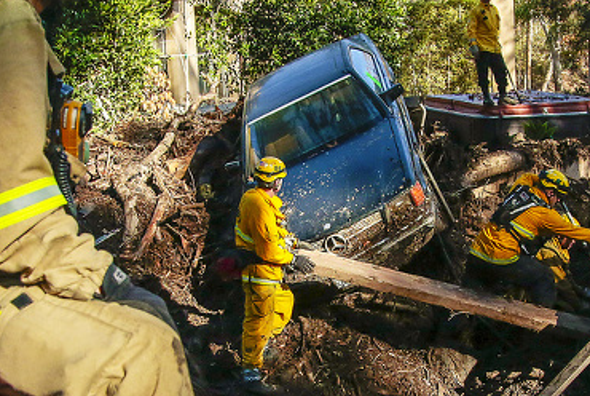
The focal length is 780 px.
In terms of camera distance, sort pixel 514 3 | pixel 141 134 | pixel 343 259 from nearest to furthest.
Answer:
pixel 343 259, pixel 141 134, pixel 514 3

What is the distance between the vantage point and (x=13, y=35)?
6.49 feet

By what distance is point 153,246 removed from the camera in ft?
24.4

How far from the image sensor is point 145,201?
26.2 ft

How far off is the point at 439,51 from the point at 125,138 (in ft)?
32.1

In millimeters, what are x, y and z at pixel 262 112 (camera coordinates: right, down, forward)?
(-292, -780, 7437)

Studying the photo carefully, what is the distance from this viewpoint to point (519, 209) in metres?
5.72

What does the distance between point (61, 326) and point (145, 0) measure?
9712 mm

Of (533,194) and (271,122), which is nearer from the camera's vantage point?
(533,194)

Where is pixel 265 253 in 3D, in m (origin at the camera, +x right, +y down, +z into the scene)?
(-0.19, 0.38, 5.37)

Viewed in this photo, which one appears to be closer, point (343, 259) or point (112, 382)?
point (112, 382)

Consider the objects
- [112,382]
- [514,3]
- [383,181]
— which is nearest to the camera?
[112,382]

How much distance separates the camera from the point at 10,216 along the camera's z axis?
1.86m

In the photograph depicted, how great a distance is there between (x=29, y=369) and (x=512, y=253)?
14.3 ft

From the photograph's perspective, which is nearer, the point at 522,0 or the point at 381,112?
the point at 381,112

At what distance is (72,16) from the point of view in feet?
35.5

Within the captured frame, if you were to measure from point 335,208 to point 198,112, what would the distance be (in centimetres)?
487

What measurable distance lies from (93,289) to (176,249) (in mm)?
5698

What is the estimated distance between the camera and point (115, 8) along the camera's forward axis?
10652 mm

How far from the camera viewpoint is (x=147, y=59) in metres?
11.1

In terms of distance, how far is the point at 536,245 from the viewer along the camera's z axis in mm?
5719

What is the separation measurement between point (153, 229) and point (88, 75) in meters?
4.12

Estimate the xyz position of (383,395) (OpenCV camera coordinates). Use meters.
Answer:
(0.57, 1.27, 4.93)
